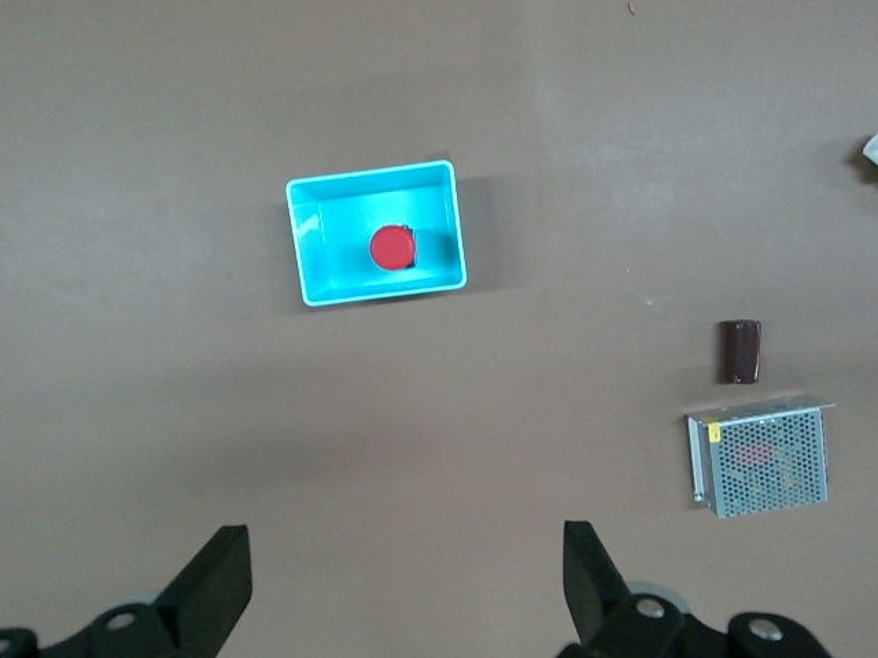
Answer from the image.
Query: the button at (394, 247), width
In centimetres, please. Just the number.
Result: 3.8
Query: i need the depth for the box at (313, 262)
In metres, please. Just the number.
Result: 0.491
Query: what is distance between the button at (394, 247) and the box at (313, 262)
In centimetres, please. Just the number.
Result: 8.8
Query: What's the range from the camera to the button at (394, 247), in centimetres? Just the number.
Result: 45.2
